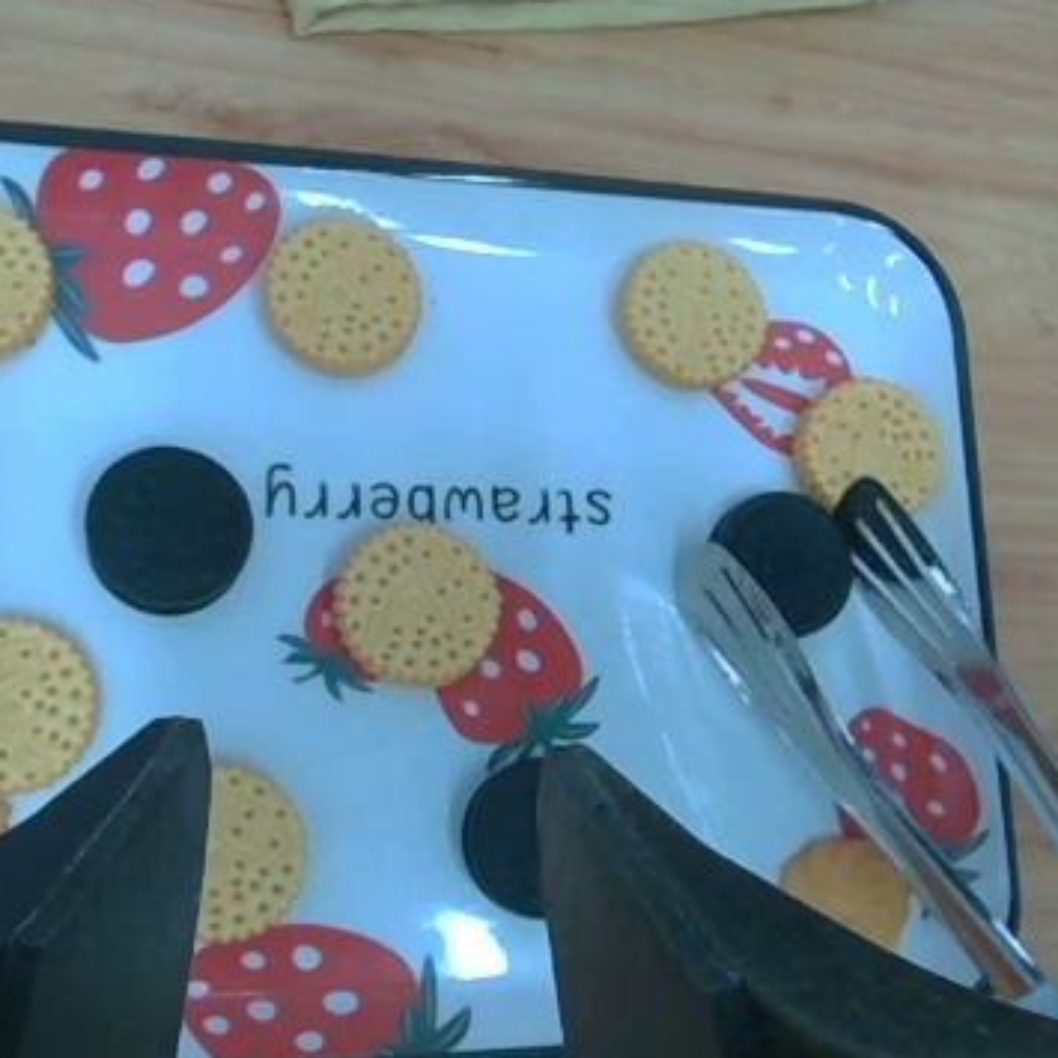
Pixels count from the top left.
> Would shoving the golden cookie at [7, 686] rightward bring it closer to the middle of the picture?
yes
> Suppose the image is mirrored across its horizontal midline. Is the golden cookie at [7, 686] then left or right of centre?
left
